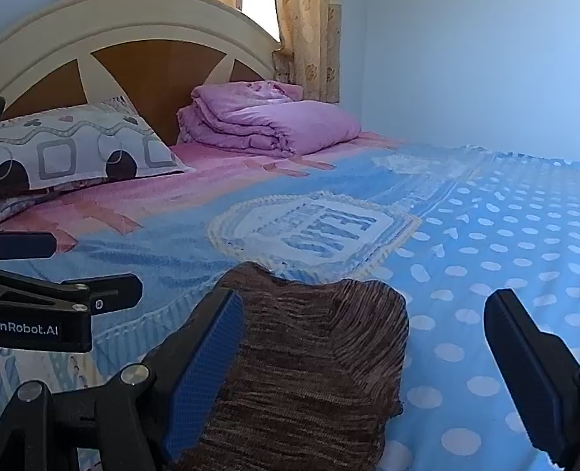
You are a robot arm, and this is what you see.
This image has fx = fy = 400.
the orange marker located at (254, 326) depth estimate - No orange marker visible.
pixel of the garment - (306, 390)
